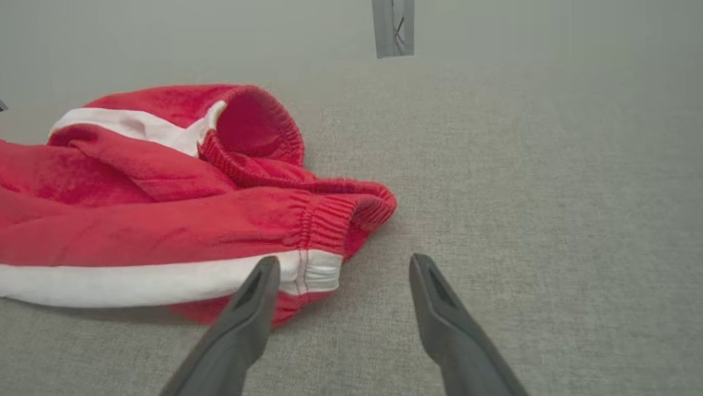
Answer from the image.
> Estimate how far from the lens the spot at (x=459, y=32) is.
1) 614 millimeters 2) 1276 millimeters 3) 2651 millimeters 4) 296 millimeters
1)
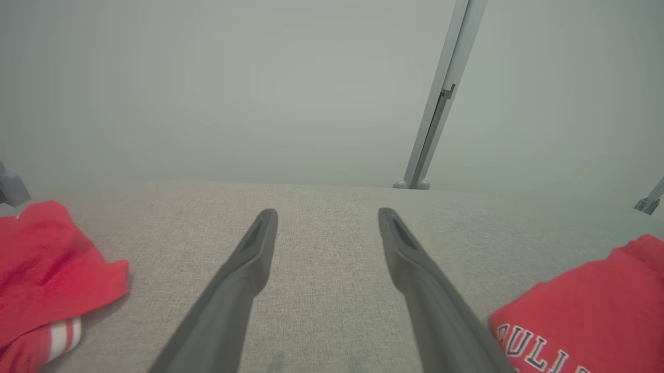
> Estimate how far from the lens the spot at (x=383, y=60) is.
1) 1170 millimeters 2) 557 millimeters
2)
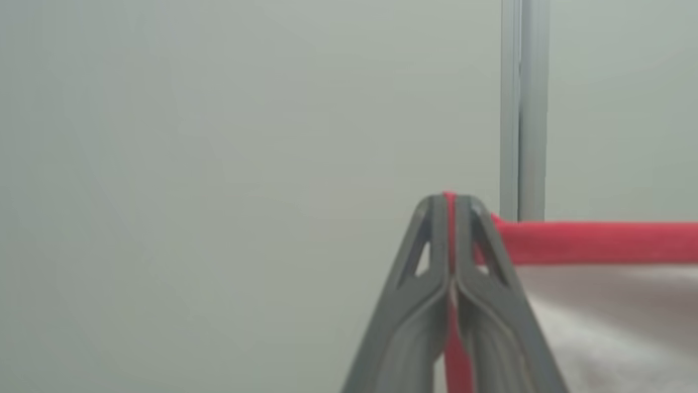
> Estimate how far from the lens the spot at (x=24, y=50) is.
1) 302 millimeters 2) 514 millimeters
2)
